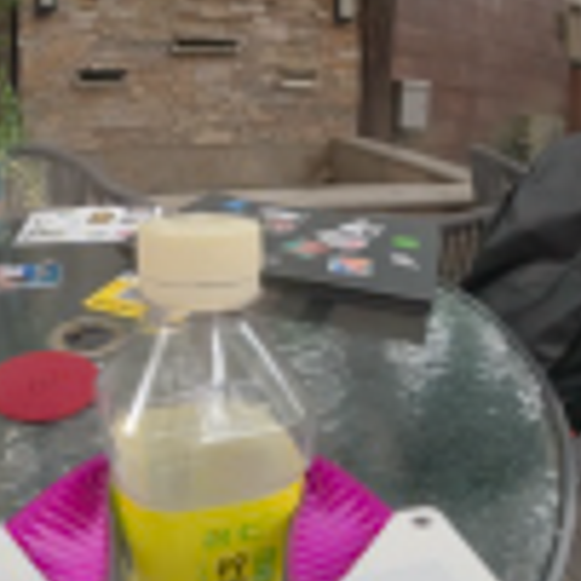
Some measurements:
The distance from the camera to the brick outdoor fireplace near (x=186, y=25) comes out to three hundred four centimetres.
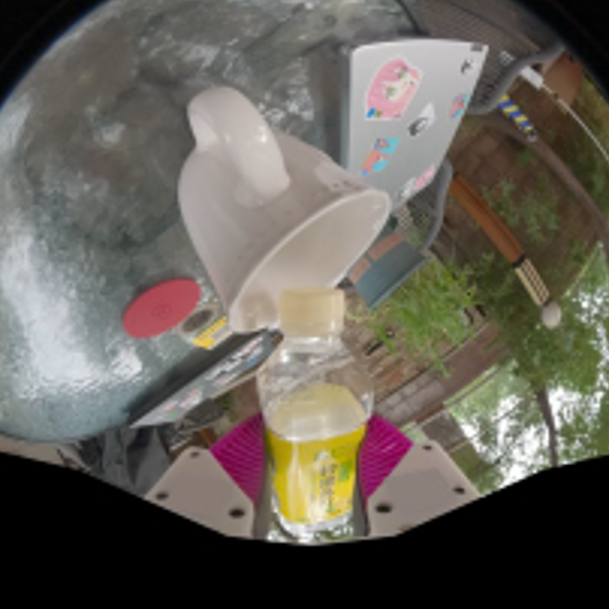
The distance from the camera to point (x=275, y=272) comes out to sixteen centimetres.
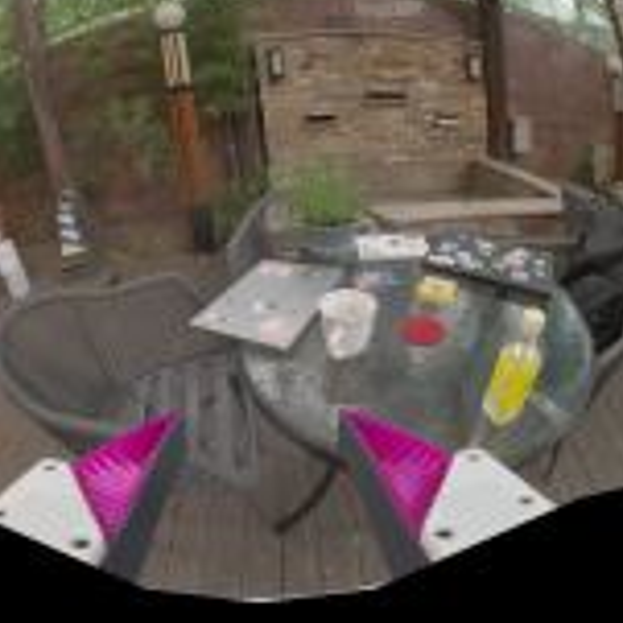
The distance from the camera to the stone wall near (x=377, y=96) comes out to three hundred fourteen centimetres.
